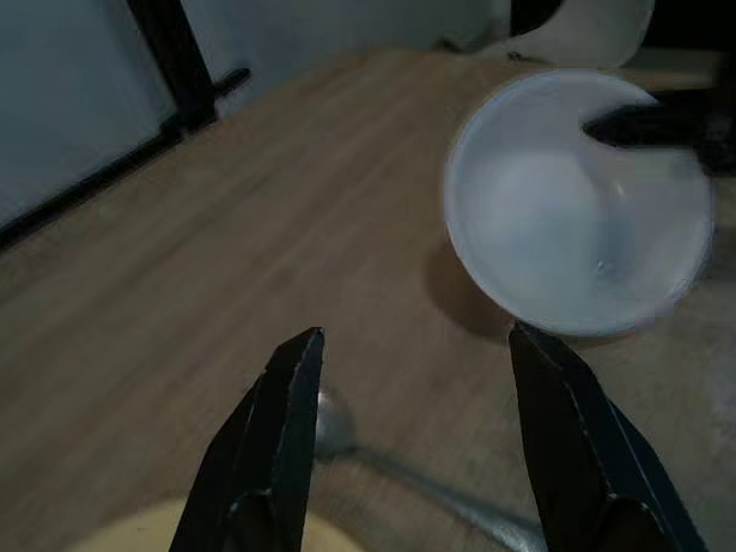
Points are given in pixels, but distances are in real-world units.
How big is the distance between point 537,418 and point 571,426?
0.013m

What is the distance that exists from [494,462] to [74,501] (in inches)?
8.34

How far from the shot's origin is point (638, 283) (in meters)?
0.268

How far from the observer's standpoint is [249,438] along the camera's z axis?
0.072 metres

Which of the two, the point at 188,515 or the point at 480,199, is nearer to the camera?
the point at 188,515

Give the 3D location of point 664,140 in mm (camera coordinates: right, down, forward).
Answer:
(157, -72, 257)

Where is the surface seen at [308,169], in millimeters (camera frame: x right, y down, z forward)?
(-56, -100, 459)

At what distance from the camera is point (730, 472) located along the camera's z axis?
0.683ft

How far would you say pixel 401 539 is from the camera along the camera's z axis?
208 mm

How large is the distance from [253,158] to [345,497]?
364mm

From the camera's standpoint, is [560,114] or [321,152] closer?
[560,114]

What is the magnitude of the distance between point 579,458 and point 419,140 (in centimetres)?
42.0

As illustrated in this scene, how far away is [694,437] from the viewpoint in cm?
21.8

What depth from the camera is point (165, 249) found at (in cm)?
40.0

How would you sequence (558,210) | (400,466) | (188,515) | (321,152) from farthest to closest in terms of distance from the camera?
(321,152)
(558,210)
(400,466)
(188,515)

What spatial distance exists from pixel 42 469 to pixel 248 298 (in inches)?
5.89

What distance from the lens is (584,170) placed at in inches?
11.53

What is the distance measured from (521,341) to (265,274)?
0.904ft

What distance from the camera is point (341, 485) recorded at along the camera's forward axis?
0.229 metres

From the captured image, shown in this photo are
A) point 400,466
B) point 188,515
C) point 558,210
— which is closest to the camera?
point 188,515

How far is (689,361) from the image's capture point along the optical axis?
0.247 metres

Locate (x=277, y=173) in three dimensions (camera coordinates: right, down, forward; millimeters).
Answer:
(-86, -97, 463)
